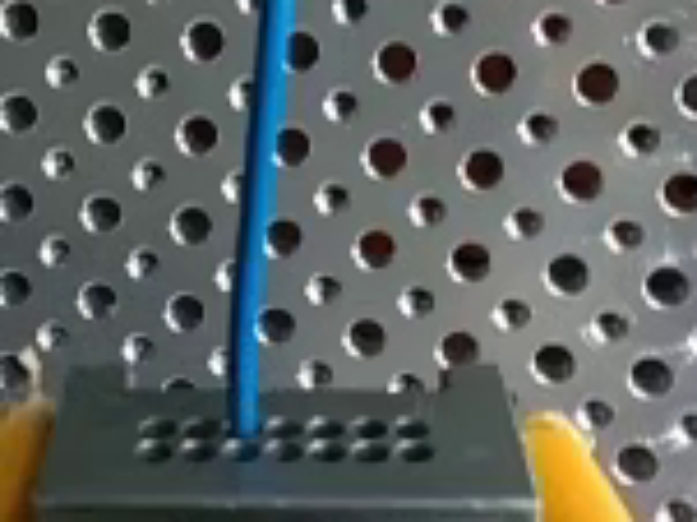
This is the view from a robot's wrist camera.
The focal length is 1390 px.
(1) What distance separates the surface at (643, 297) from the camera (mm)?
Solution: 291 millimetres or so.
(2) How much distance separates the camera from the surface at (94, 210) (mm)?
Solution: The surface at (94, 210) sits about 303 millimetres away.
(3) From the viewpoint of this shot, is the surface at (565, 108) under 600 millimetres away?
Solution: Yes.
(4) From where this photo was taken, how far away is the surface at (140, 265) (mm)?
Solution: Approximately 304 millimetres.
